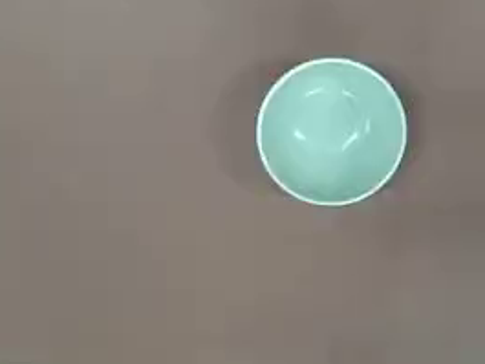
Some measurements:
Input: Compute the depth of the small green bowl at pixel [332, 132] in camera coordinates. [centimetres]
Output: I'd say 61.2 centimetres.
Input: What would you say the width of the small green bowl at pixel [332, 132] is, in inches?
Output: About 4.8 inches, judging by the image.
